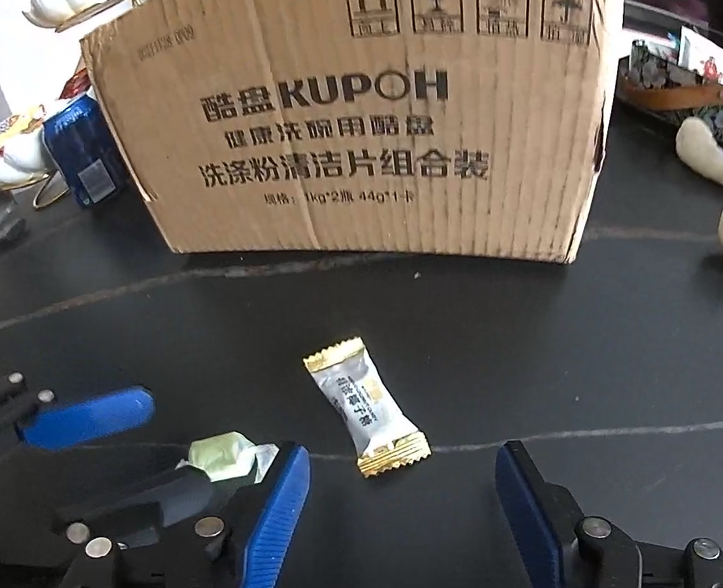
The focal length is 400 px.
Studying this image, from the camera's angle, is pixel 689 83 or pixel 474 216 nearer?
pixel 474 216

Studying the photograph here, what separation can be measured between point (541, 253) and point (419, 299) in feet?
0.206

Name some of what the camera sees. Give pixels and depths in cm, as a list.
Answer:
- green candy [223,455]: 13.9 cm
- silver candy [367,406]: 14.1 cm
- box [370,107]: 14.2 cm

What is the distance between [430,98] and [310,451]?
0.140 metres

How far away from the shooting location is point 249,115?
154 mm

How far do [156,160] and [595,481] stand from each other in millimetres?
243

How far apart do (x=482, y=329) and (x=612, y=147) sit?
0.220 meters

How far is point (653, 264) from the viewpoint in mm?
176

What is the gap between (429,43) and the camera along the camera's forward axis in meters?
0.118

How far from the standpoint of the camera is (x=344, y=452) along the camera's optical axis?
14.2cm

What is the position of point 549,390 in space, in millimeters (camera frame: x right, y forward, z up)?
(74, 143, -37)

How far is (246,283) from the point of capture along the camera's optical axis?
0.701 ft

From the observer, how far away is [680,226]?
0.635 feet

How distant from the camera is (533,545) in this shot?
7.2cm

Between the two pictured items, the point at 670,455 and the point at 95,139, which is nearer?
the point at 670,455

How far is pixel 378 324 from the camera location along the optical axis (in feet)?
0.589

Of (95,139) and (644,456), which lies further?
(95,139)

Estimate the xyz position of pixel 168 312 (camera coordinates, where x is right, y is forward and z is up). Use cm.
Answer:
(-11.1, 21.1, -0.8)
